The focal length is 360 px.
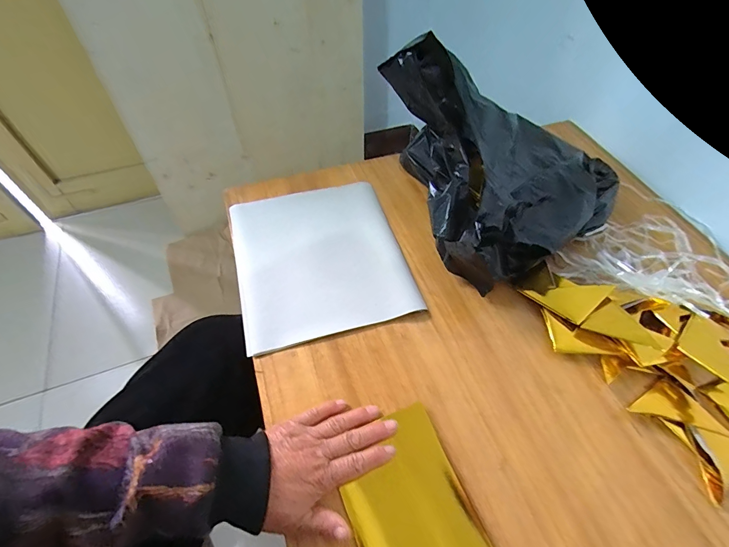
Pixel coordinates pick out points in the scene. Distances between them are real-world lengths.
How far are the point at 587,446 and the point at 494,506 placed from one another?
11.8 cm

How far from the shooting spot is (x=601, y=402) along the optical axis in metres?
0.399

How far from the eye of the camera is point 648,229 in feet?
1.759

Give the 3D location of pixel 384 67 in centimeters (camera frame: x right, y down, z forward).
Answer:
(2.6, -26.8, 47.4)

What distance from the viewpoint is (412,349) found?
1.401ft

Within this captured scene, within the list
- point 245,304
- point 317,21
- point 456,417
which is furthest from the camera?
point 317,21

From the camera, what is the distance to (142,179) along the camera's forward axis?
43.45 inches

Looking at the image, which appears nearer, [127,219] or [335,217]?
[335,217]

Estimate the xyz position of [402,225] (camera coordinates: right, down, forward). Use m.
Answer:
(0.057, -0.072, 0.550)

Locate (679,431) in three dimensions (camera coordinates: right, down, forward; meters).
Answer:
(0.329, 0.165, 0.380)

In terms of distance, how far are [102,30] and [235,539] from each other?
3.296ft

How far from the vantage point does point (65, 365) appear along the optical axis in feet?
3.319

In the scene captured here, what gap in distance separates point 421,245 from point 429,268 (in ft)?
0.147

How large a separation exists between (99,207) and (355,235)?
1014mm

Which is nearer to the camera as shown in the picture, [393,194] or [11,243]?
[393,194]

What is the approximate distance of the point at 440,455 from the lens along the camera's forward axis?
0.360 meters

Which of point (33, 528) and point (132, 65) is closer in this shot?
point (33, 528)

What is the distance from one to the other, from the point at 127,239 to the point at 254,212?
763 millimetres

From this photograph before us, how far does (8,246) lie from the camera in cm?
101.7

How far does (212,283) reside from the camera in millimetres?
1011

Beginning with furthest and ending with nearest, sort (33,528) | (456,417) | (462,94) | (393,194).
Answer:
1. (393,194)
2. (462,94)
3. (456,417)
4. (33,528)

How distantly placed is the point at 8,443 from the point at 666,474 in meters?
0.557

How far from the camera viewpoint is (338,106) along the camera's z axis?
1.068 m
